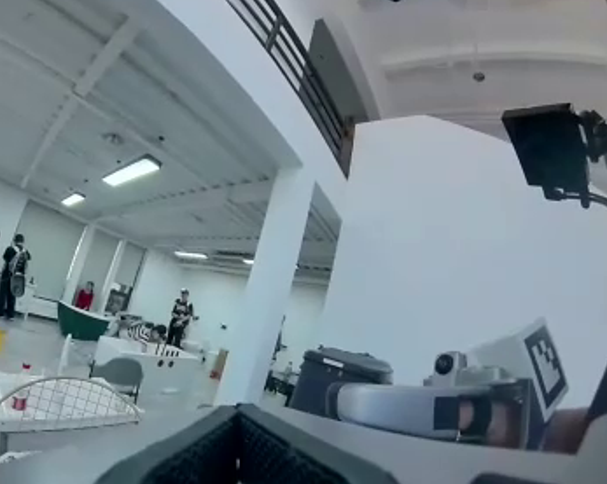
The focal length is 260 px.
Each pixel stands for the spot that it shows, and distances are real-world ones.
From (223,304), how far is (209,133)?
3.355 m

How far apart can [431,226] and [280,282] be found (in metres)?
1.476

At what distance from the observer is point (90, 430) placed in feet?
2.211

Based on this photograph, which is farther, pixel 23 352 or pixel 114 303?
pixel 114 303

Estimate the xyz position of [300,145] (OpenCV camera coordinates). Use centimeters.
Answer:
(-0.7, -69.9, 190.7)

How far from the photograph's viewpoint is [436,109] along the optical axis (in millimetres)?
4298

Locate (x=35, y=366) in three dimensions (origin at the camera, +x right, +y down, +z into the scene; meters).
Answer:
(-2.932, 1.396, 1.754)

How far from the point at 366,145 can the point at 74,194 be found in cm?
410.6

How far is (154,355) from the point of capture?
8.869 ft

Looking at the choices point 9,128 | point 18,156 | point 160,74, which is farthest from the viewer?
point 18,156

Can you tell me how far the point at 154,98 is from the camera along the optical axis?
1.705 meters

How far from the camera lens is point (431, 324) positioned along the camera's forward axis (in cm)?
209.4

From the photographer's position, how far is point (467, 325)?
1998 millimetres

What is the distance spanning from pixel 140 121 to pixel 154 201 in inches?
66.33

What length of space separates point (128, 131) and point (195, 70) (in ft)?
3.791

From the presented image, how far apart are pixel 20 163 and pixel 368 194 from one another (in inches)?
190.39

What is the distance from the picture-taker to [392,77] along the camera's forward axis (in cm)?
411.4

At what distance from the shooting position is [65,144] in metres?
2.180

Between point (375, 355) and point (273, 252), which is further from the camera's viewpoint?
point (375, 355)

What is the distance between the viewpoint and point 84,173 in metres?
2.815

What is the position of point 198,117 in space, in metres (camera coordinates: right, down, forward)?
(-0.787, -1.022, 1.906)

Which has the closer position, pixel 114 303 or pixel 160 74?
pixel 160 74

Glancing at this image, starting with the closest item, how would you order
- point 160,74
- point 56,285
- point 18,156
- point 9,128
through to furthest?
point 160,74 → point 9,128 → point 18,156 → point 56,285
